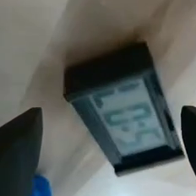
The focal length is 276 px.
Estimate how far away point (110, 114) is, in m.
0.11
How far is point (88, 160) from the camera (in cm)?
15.7
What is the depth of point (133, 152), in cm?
13.1
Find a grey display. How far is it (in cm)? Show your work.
Location: (123, 119)
Edge pixels: (84, 124), (164, 98)
Apparent span = sqrt((164 - 84)**2 + (124 - 98)**2) = 84 px
Real span ~ 3.5 cm
Distance from the camera = focal length * real span / apparent span = 276 * 3.5 / 84 = 11.5 cm
